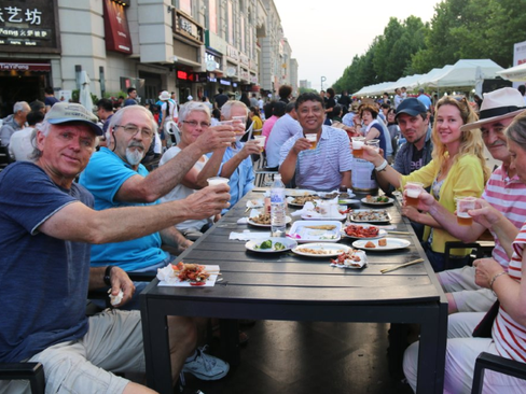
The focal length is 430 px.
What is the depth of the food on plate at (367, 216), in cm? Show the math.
Endpoints: (349, 215), (389, 216)
Physical size ≈ 30.1 cm
Size in the image = √((389 − 349)² + (216 − 215)²) = 40 px
Depth = focal length × physical size ÷ size in the image = 430 × 30.1 ÷ 40 = 323.6 cm
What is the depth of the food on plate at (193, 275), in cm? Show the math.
Endpoints: (172, 269), (210, 274)
Physical size ≈ 18.2 cm
Size in the image = √((210 − 172)² + (274 − 269)²) = 38 px
Depth = focal length × physical size ÷ size in the image = 430 × 18.2 ÷ 38 = 205.9 cm
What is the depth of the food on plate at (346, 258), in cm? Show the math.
Endpoints: (331, 260), (366, 260)
Physical size ≈ 18.5 cm
Size in the image = 366 − 331 = 35 px
Depth = focal length × physical size ÷ size in the image = 430 × 18.5 ÷ 35 = 227.3 cm
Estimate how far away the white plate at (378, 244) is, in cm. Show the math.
Endpoints: (352, 245), (410, 242)
Physical size ≈ 34.6 cm
Size in the image = √((410 − 352)² + (245 − 242)²) = 58 px
Depth = focal length × physical size ÷ size in the image = 430 × 34.6 ÷ 58 = 256.5 cm
